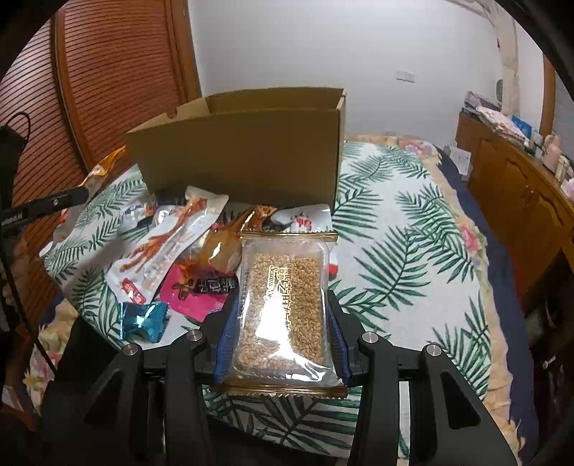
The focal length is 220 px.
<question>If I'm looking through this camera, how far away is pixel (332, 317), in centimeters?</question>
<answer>8.8 centimeters.</answer>
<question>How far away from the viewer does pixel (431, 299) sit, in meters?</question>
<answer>0.163 meters.</answer>
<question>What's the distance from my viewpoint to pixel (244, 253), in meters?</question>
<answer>0.126 meters.</answer>
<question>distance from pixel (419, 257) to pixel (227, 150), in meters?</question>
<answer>0.242 meters.</answer>
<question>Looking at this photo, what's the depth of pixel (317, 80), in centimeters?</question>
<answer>158.3 centimeters.</answer>
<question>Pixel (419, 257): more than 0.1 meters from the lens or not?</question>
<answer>Yep.</answer>
